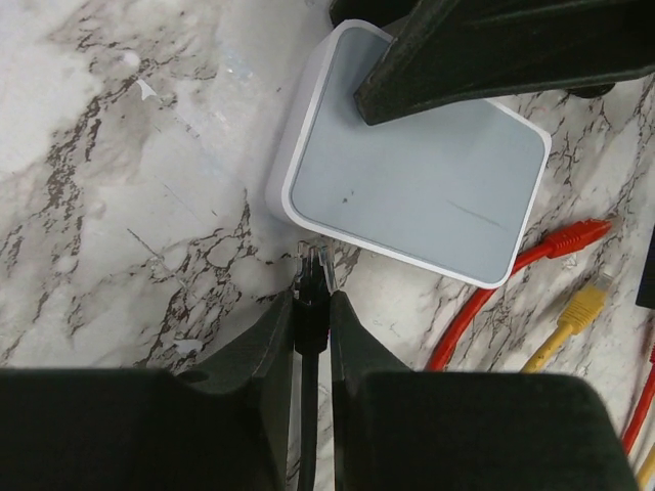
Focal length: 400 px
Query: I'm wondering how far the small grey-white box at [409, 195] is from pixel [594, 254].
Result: 14.2 centimetres
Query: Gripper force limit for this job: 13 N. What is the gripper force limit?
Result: 13 N.
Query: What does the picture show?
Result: Black gripper jaws hold a black cable with a clear plug near a grey and white box on a marble-patterned surface, with red and yellow cables to the right.
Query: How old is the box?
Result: I can't tell its age from the photo.
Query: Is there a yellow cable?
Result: Yes, there is a yellow cable on the right.
